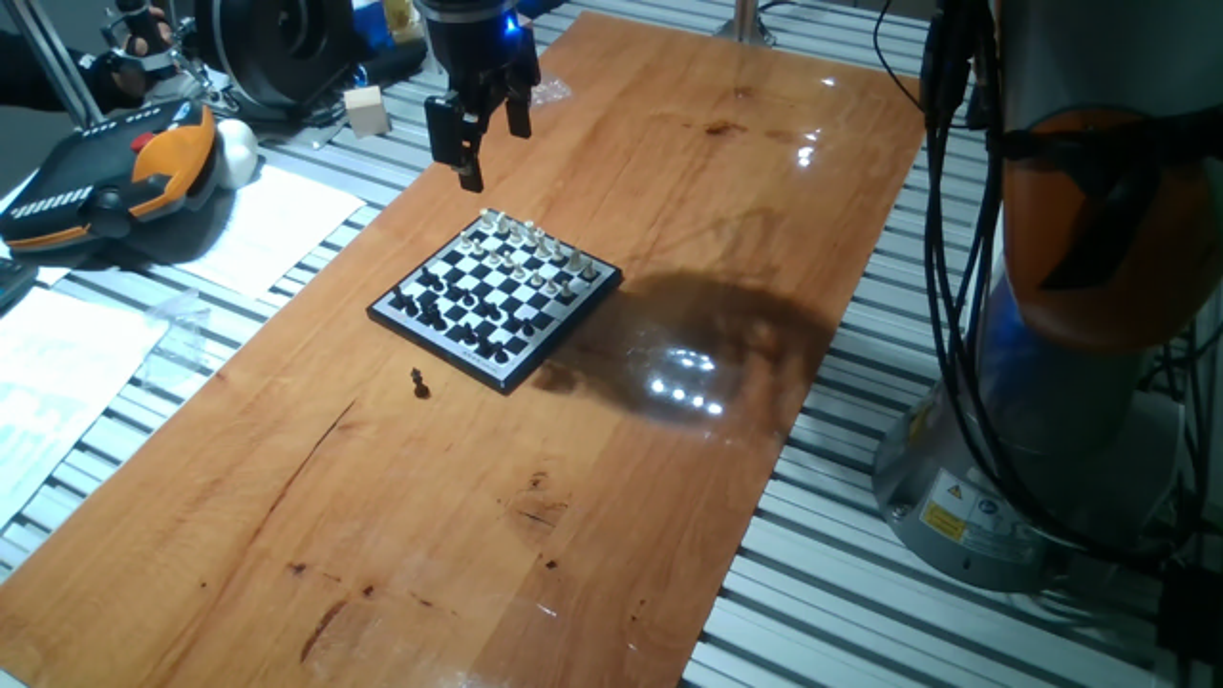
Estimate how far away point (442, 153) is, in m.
0.760
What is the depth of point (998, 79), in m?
0.513
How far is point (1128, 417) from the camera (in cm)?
65.4
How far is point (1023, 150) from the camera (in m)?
0.501
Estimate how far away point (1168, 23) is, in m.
0.440
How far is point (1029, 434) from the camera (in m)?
0.661
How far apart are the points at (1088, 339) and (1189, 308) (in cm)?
5.3
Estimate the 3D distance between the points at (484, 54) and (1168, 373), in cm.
54.0
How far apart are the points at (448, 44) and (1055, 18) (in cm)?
45.0
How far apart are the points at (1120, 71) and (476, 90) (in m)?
0.486
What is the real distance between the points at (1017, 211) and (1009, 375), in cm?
20.0
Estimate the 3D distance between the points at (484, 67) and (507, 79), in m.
0.050
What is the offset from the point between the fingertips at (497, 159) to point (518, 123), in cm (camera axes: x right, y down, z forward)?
1.9, -3.8, 1.4
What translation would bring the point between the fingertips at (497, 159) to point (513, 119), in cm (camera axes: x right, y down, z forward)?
1.3, -4.2, 1.4
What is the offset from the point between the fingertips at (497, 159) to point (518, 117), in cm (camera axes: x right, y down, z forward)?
1.9, -4.3, 0.9
